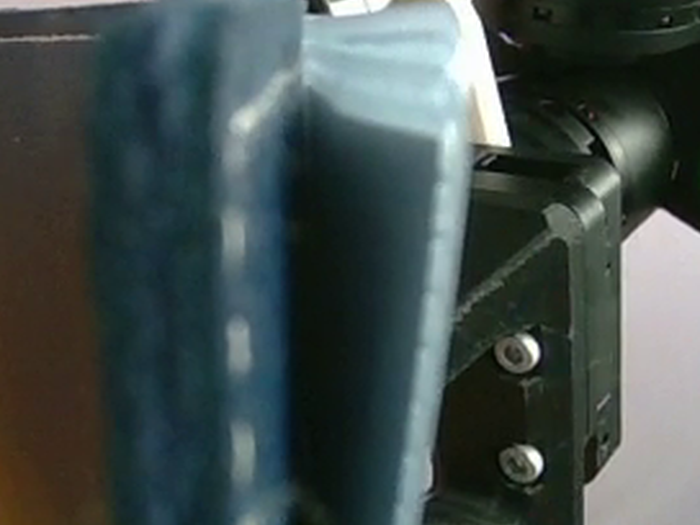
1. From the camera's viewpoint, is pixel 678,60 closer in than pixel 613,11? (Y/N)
N
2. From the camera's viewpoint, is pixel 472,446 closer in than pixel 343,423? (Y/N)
N
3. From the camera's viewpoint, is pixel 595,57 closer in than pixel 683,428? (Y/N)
Y
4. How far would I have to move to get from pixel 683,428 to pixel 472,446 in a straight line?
roughly 0.646 m
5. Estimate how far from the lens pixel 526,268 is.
roughly 0.156 m
